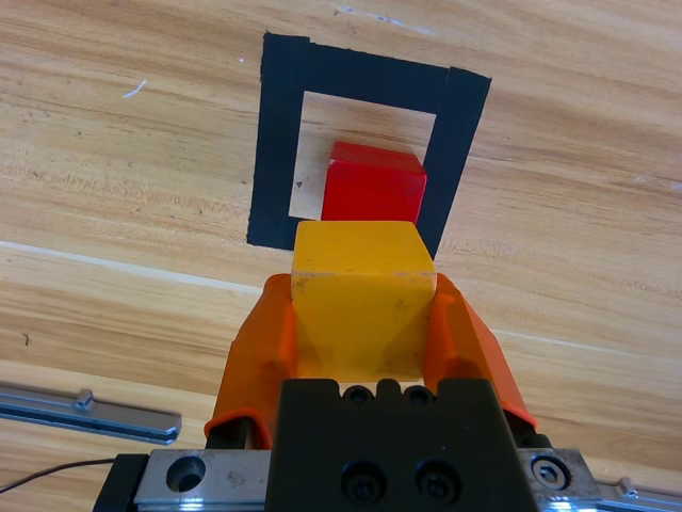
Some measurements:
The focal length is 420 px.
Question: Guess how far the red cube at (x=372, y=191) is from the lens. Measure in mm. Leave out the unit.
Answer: 170

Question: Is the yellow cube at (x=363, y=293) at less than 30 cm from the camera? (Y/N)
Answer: Y

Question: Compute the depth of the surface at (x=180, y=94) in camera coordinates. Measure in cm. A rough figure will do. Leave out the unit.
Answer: 19

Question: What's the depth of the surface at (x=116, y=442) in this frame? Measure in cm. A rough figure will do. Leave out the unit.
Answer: 31

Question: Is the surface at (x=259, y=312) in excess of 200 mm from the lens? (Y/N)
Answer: N

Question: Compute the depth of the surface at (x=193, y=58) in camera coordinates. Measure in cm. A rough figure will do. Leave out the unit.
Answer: 19

